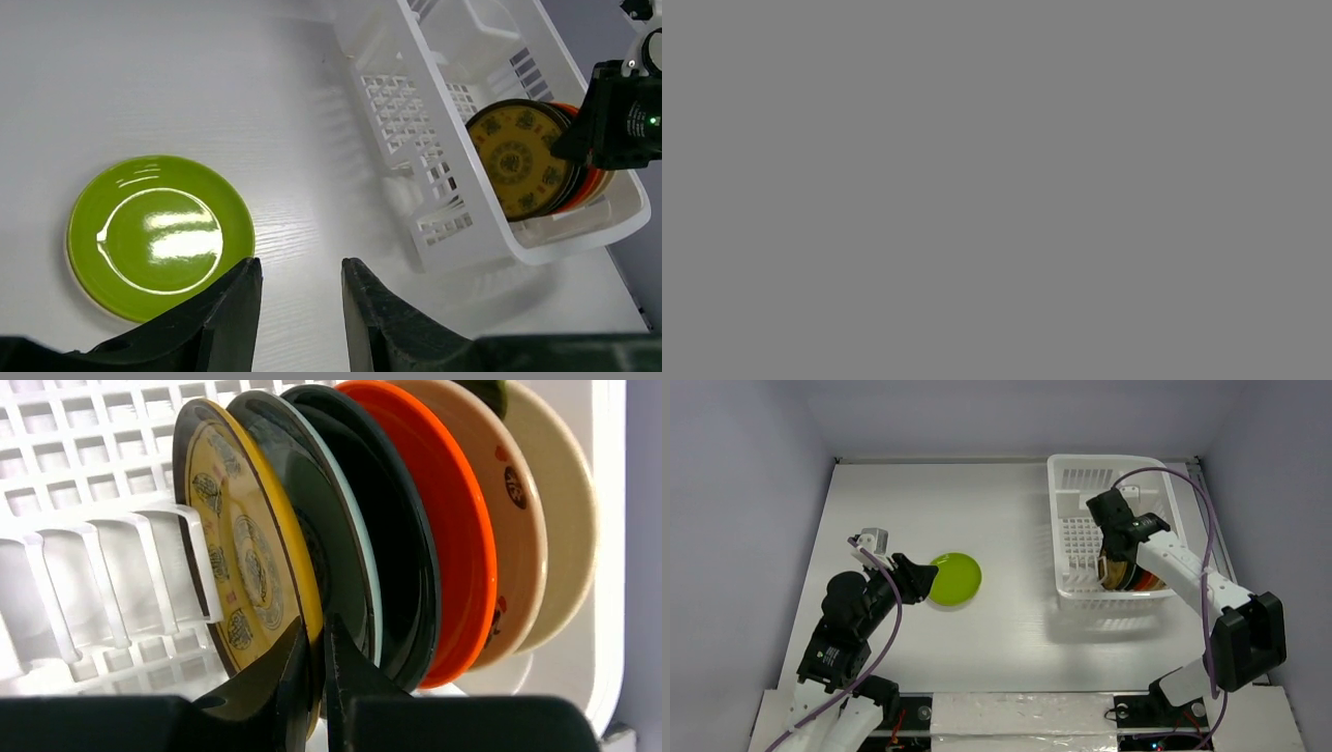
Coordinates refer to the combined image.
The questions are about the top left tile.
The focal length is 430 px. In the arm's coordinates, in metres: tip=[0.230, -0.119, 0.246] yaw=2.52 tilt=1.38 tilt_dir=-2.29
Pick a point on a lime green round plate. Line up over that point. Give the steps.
Lime green round plate: pixel (160, 234)
Going straight down, the gripper lands at: (177, 359)
Gap right in the picture ≈ -0.030 m
Gap up in the picture ≈ 0.102 m
Picture right, in the arm's axes = (cos(yaw), sin(yaw)) = (cos(2.52), sin(2.52)) = (-0.813, 0.582)
Picture up, in the arm's axes = (-sin(yaw), cos(yaw)) = (-0.582, -0.813)
Move = gap right × picture right + gap up × picture up = -0.030 × (-0.813, 0.582) + 0.102 × (-0.582, -0.813) = (-0.035, -0.100) m
Goal = tip + move = (0.230, -0.119) + (-0.035, -0.100) = (0.195, -0.219) m
Length of the move = √((-0.035)² + (-0.100)²) = 0.106 m
Already lined up (within 0.02 m)? 0.106 ≥ 0.02, so no
